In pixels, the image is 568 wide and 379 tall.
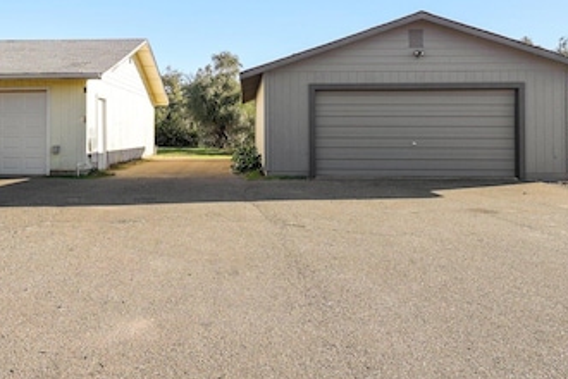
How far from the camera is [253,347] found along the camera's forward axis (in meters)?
3.51

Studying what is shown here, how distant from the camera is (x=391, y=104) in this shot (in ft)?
44.3

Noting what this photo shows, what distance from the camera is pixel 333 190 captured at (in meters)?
11.5

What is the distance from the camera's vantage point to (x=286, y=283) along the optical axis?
4.94 metres

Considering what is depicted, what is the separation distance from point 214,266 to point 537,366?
295 cm

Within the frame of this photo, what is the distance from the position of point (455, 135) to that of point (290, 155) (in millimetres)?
4047

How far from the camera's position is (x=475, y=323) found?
13.5ft

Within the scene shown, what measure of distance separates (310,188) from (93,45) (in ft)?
34.9

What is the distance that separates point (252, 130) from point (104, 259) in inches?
929

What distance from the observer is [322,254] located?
6072 millimetres

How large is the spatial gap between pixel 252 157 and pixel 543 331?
1218cm

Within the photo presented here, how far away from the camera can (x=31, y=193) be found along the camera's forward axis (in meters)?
10.5

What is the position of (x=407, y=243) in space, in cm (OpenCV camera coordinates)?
(141, 61, 667)

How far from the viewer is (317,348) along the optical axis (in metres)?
3.54

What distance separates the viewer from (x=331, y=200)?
10161 mm

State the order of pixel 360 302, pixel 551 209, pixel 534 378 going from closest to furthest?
pixel 534 378
pixel 360 302
pixel 551 209

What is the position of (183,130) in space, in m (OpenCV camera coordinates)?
(-6.21, -3.66, 32.27)

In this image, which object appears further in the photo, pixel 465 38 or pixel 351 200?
pixel 465 38

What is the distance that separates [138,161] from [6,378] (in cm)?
1828

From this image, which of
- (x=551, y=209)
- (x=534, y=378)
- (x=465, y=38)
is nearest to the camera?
(x=534, y=378)

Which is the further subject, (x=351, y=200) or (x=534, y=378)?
(x=351, y=200)

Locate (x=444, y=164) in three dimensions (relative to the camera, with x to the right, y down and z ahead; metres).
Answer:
(3.86, -0.67, 13.74)

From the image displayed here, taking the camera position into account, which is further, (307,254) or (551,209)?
(551,209)
